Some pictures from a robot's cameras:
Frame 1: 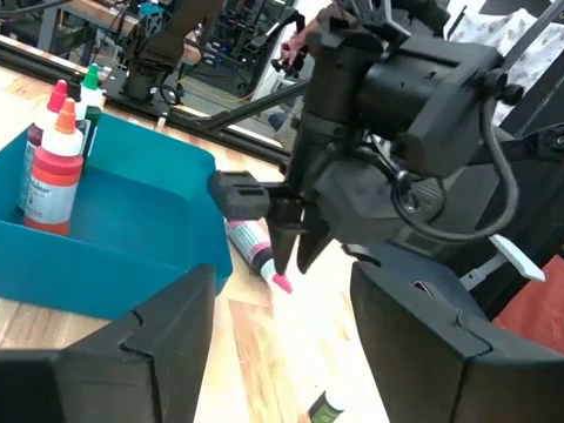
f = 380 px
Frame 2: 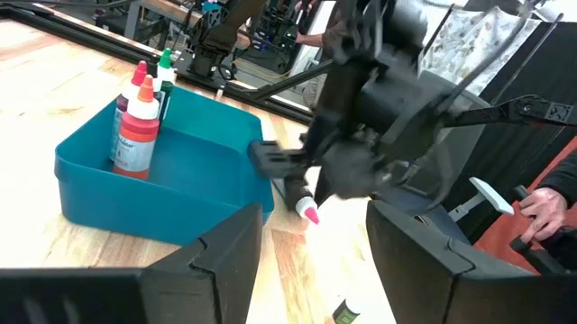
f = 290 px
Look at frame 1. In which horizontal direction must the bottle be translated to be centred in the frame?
right
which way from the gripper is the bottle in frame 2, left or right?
left
